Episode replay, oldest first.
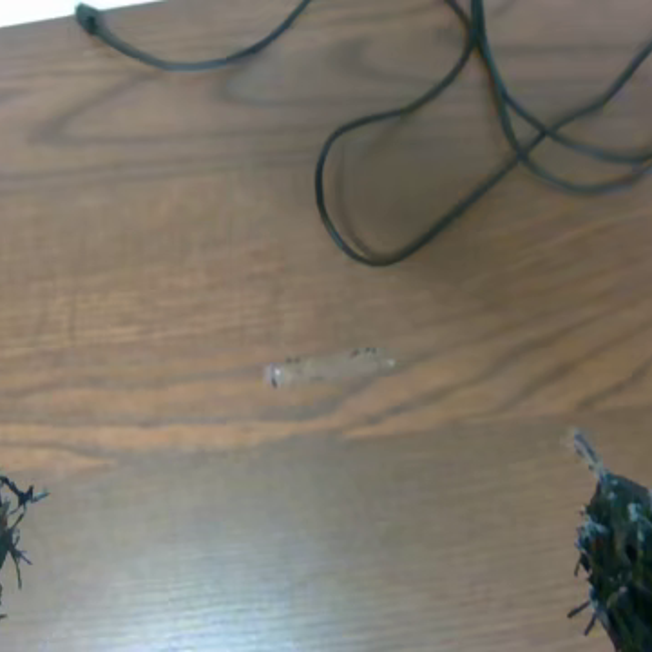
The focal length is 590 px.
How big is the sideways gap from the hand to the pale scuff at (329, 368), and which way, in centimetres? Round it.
About 3 cm to the right, I think.

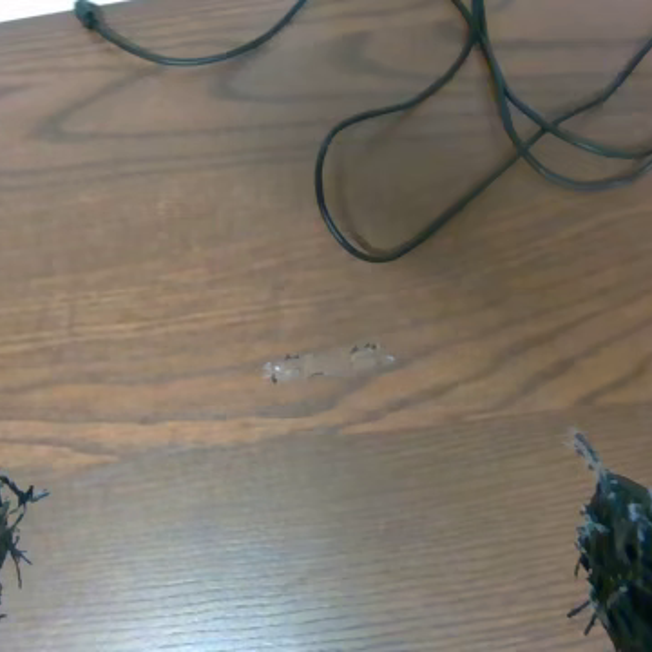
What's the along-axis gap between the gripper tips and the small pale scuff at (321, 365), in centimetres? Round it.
26 cm from the fingertips.

